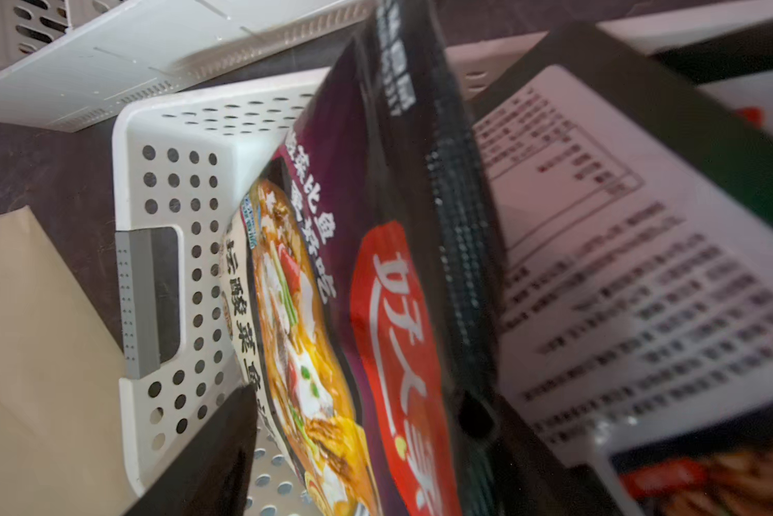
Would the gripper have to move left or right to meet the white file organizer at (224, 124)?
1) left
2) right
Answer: 1) left
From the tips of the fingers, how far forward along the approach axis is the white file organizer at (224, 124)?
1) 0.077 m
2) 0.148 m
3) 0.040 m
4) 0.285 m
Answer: 2) 0.148 m
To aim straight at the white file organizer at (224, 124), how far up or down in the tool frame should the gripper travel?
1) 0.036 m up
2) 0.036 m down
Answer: 1) 0.036 m up
